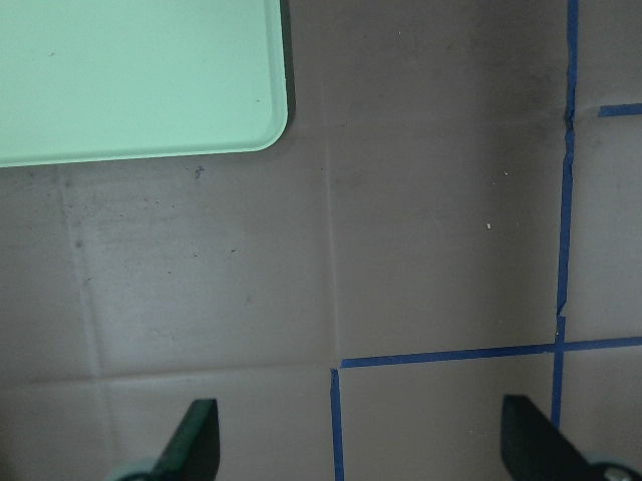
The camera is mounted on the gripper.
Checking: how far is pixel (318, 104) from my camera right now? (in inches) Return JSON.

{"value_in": 16.9}

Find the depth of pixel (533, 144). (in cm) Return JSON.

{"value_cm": 44.4}

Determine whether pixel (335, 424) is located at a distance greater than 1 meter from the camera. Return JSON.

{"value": false}

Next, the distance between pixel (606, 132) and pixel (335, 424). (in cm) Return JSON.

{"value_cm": 40.1}

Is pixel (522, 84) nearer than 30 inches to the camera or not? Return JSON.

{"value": true}

